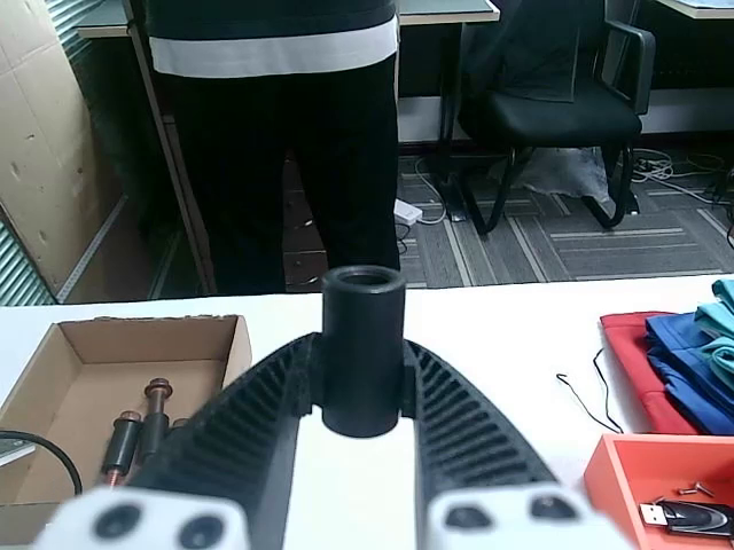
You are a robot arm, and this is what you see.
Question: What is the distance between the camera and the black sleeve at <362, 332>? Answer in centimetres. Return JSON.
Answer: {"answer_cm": 13.1}

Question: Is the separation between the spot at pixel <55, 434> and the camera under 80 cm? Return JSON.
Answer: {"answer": true}

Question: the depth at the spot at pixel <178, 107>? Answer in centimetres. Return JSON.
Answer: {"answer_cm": 85.3}

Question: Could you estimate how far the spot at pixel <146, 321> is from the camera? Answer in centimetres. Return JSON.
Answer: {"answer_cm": 41.4}

